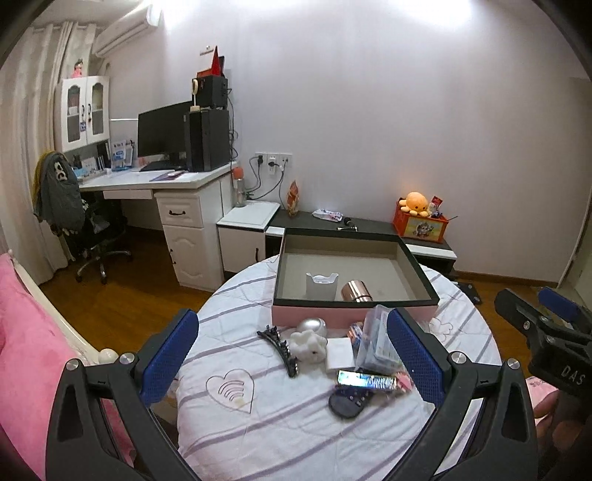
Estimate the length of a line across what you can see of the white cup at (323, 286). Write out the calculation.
Real span ≈ 5.2 cm
Edges: (306, 286), (337, 287)
Apparent span = sqrt((337 - 306)^2 + (287 - 286)^2) = 31 px
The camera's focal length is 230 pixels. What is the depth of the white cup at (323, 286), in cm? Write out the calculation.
Depth = focal length * real span / apparent span = 230 * 5.2 / 31 = 38.6 cm
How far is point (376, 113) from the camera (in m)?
1.177
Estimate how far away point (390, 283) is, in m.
0.442
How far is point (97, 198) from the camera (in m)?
1.215
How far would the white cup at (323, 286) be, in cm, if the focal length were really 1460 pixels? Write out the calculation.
Depth = focal length * real span / apparent span = 1460 * 5.2 / 31 = 244.9 cm
